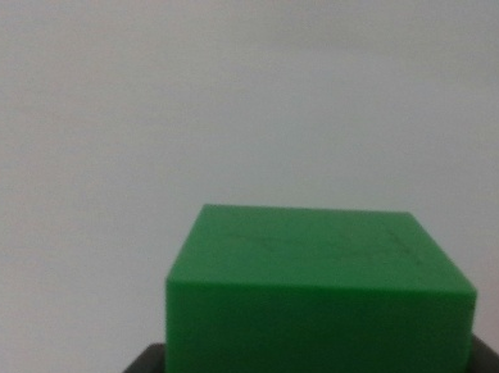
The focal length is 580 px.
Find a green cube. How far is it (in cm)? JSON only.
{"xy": [321, 299], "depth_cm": 9.5}
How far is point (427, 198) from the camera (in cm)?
26.1
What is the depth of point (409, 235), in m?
0.14
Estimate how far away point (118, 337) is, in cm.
26.4
